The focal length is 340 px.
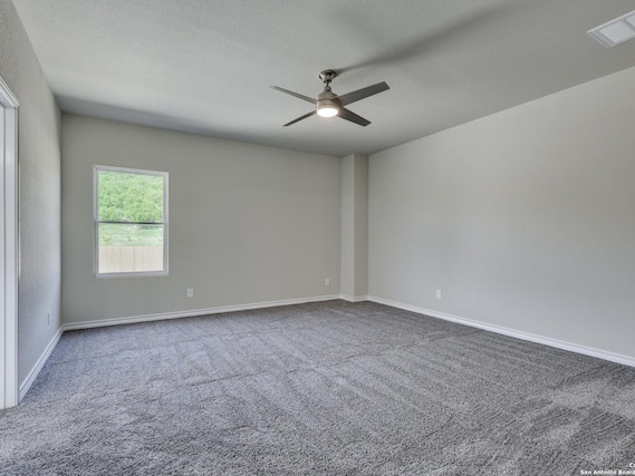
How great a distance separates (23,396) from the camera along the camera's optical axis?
101 inches

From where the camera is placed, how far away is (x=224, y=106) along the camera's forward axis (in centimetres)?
411

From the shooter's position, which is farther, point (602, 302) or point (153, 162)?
point (153, 162)

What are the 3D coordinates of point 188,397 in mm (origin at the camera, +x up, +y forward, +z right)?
(-1218, 2597, -988)

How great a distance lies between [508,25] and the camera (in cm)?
254

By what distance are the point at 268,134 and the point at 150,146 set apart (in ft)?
5.59

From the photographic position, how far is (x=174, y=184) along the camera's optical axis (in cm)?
503

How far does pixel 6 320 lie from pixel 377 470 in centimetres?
262

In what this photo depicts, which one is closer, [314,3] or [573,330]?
[314,3]

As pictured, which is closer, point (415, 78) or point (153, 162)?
point (415, 78)

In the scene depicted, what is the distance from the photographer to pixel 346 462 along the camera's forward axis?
72.8 inches

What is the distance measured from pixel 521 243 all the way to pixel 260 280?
3877 millimetres

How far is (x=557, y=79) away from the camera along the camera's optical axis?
3388 mm

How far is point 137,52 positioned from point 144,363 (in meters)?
2.84

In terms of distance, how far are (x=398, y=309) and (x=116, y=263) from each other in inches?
170

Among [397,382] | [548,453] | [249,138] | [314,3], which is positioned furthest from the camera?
[249,138]

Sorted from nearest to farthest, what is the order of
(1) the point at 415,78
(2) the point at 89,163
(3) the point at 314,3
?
1. (3) the point at 314,3
2. (1) the point at 415,78
3. (2) the point at 89,163

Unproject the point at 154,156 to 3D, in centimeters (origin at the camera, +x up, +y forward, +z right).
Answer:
(118, 491, -235)

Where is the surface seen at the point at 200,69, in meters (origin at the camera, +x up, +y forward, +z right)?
(1.60, 3.23, -1.11)

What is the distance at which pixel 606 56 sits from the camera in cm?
295

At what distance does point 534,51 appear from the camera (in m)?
2.89

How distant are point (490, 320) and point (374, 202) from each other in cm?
285

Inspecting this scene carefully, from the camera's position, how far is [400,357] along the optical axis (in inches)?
136
